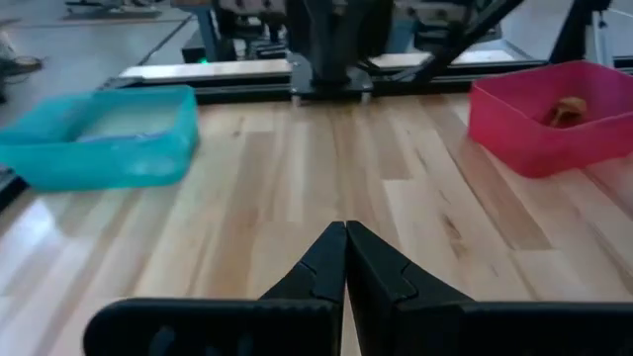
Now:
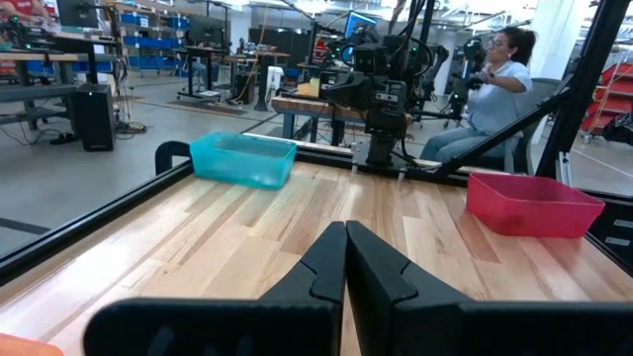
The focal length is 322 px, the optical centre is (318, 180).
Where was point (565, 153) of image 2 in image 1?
[601, 12]
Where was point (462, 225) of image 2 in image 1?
[471, 173]
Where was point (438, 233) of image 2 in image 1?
[444, 205]
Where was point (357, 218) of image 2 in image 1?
[313, 208]
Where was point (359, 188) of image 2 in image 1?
[309, 136]
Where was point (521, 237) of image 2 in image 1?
[560, 174]
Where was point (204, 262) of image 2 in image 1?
out of view
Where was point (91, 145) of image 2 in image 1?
out of view
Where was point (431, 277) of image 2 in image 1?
on the gripper
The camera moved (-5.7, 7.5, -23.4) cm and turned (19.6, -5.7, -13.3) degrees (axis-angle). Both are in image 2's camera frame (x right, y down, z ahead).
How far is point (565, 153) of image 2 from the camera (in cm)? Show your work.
In image 1: (601, 12)
Lens distortion: small
Without the rotation = (601, 12) rotated by (-19.6, 5.7, 13.3) degrees = (656, 196)
Parallax in x = 656 - 565 = 91 px
Pixels from centre = 656 - 318 = 338 px
Depth = (focal length * move right - pixels from centre * move ahead) / parallax = (322 * (-5.7) - 338 * (-23.4)) / 91 = (-1835.4 - (-7909.2)) / 91 = 6073.8 / 91 = 66.7 cm
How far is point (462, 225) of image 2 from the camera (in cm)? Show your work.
In image 1: (471, 173)
Lens distortion: small
Without the rotation = (471, 173) rotated by (-19.6, 5.7, 13.3) degrees = (509, 335)
Parallax in y = 335 - 225 = 110 px
Pixels from centre = 335 - 180 = 155 px
Depth = (focal length * move down - pixels from centre * move ahead) / parallax = (322 * 7.5 - 155 * (-23.4)) / 110 = (2415 - (-3627)) / 110 = 6042 / 110 = 54.9 cm
